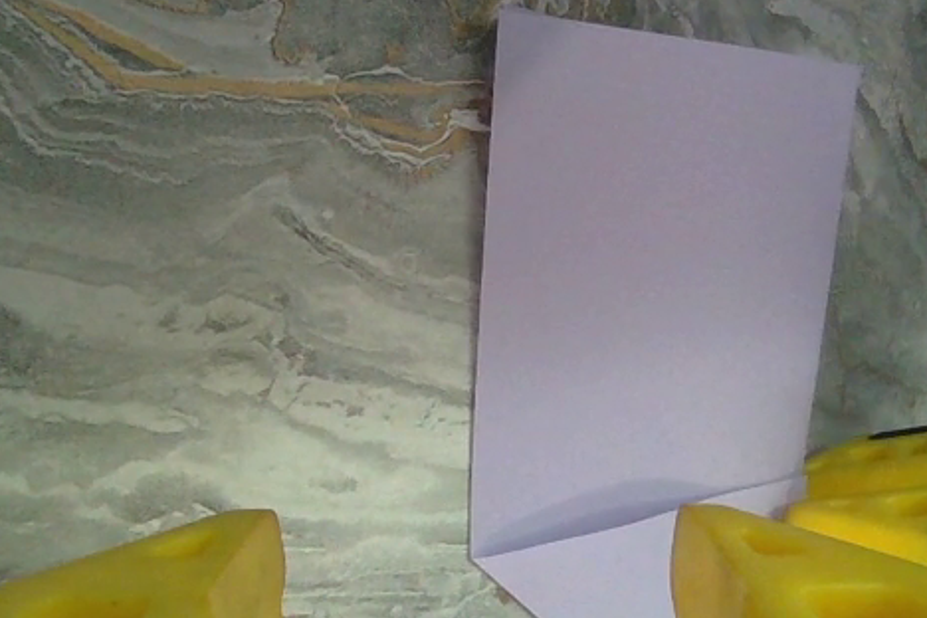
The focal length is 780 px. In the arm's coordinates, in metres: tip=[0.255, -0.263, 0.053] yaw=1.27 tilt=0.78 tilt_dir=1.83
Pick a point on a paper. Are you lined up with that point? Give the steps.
Paper: at (666, 173)
Spot straight below the gripper: (313, 467)
Offset right in the picture: about 0.086 m
Offset up in the picture: about 0.049 m
Picture right, in the arm's axes = (cos(yaw), sin(yaw)) = (cos(1.27), sin(1.27)) = (0.296, 0.955)
Picture up, in the arm's axes = (-sin(yaw), cos(yaw)) = (-0.955, 0.296)
Move = offset right * picture right + offset up * picture up = 0.086 * (0.296, 0.955) + 0.049 * (-0.955, 0.296) = (-0.021, 0.097) m
Target = tip + move = (0.255, -0.263) + (-0.021, 0.097) = (0.234, -0.166) m
Distance to move = sqrt((-0.021)^2 + 0.097^2) = 0.099 m
Lined up (within 0.02 m)? 0.099 >= 0.02, so no
